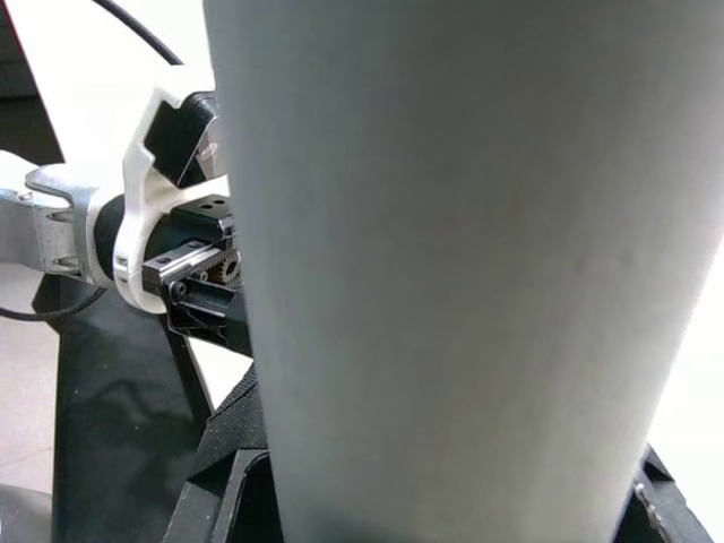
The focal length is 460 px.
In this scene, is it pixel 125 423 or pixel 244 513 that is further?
pixel 125 423

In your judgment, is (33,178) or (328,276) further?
(33,178)

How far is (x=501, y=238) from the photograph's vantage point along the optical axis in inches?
1.66

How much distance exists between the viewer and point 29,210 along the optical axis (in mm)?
210

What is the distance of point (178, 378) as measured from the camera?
272 mm

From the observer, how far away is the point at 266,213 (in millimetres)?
49

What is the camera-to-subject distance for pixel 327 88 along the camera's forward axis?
0.041 m

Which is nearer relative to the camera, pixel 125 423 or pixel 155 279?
pixel 155 279

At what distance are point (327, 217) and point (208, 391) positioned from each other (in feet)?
0.798

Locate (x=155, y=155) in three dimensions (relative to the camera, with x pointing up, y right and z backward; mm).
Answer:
(39, -74, -163)

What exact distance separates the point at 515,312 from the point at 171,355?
0.280 meters

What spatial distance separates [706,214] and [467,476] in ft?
0.123

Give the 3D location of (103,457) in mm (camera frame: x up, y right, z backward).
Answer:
(-97, -131, -229)

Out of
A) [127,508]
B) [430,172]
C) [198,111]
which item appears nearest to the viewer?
[430,172]

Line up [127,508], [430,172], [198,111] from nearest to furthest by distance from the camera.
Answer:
[430,172]
[198,111]
[127,508]

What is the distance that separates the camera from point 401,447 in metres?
0.053

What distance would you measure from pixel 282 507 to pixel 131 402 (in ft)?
0.771

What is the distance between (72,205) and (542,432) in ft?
0.749

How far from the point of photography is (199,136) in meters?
0.159

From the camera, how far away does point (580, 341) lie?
0.046 m

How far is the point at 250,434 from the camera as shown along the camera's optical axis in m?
0.067

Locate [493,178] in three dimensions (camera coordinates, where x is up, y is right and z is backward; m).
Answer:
(0.008, 0.012, -0.040)
